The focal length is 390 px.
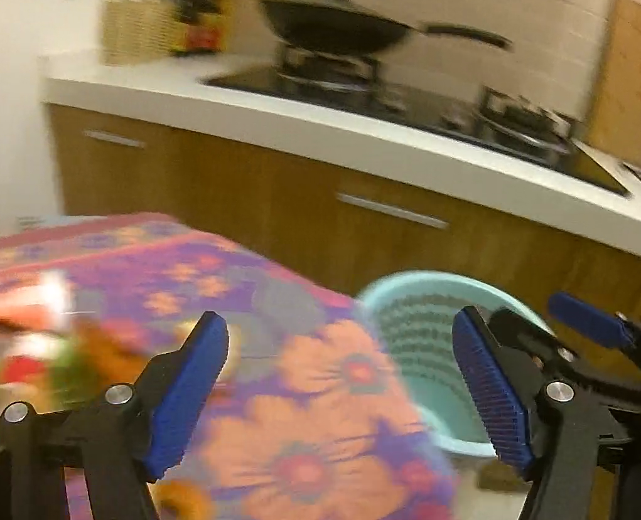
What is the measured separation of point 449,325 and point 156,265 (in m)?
0.398

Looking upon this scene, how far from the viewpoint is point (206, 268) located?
0.360 metres

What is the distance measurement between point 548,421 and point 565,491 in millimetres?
21

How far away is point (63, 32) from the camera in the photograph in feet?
1.768

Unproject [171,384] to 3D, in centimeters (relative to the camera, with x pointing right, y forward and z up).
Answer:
(-3.5, 8.2, -3.0)

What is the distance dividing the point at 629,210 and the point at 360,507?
498 mm

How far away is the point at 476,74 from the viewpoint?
2.795ft

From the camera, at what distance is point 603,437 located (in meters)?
0.059

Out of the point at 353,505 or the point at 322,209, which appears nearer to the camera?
the point at 353,505

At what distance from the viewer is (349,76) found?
69.3 centimetres

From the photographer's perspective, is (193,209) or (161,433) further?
(193,209)

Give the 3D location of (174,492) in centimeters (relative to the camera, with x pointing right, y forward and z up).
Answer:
(-8.3, 17.8, -13.3)

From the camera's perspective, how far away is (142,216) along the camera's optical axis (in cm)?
41.1

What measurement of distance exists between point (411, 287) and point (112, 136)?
0.543 metres

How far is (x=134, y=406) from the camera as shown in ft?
0.239

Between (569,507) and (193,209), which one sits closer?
(569,507)

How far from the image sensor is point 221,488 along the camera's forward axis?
0.198 m
